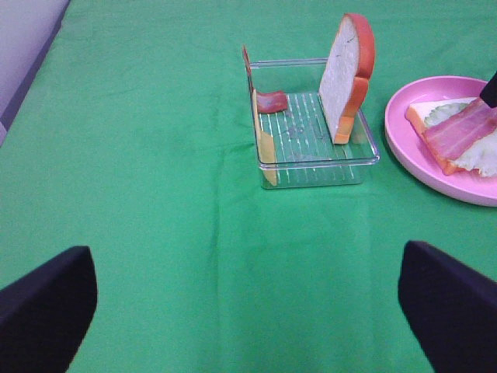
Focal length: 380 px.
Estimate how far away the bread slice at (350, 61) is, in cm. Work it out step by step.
Real size ~ 13.9 cm
Edges: (330, 132), (364, 17)
Size in pixels = sqrt((364 - 330)**2 + (132 - 17)**2) = 120 px
Distance = focal length * real size / size in pixels = 380 * 13.9 / 120 = 44.0 cm
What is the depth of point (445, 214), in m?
0.424
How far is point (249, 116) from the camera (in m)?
0.527
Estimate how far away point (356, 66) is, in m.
0.414
